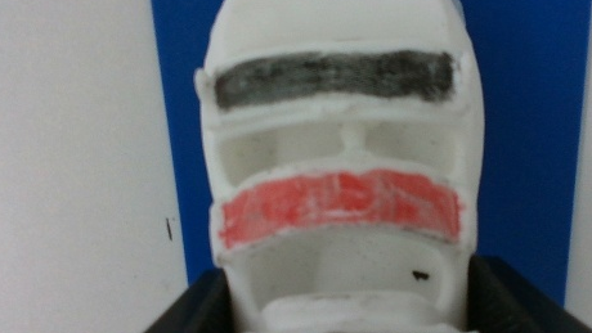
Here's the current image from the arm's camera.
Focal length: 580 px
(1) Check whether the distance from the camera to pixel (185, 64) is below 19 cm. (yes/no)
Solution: Yes
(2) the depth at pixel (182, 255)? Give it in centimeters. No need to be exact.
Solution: About 17 cm
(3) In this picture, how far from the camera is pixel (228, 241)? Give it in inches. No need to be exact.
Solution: About 4 in
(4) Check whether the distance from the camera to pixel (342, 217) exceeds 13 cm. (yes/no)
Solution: No
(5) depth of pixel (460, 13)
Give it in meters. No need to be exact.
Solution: About 0.15 m
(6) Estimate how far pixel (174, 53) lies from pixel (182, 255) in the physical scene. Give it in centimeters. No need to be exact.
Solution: About 6 cm
